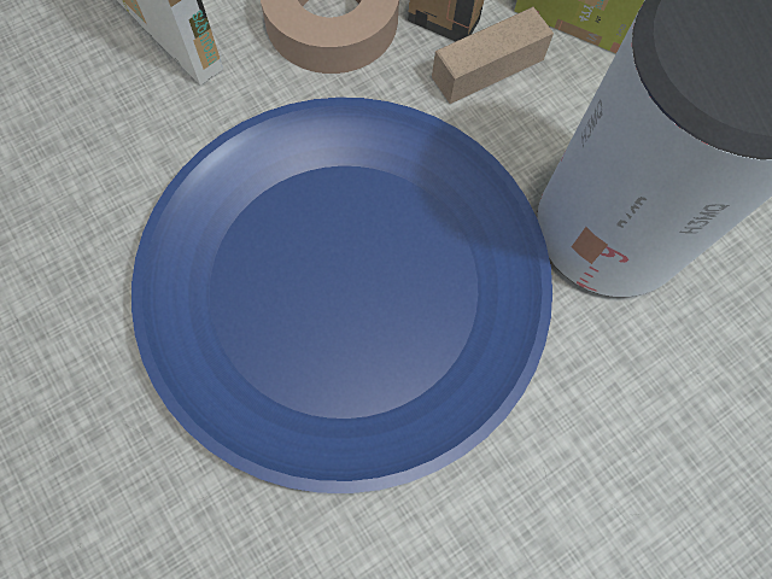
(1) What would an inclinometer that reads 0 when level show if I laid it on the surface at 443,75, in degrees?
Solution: 89°
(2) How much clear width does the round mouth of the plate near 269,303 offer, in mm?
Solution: 161 millimetres
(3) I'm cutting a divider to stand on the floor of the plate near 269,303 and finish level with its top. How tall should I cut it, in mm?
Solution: 11 millimetres
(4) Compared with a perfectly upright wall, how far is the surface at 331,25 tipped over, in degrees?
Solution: 90°
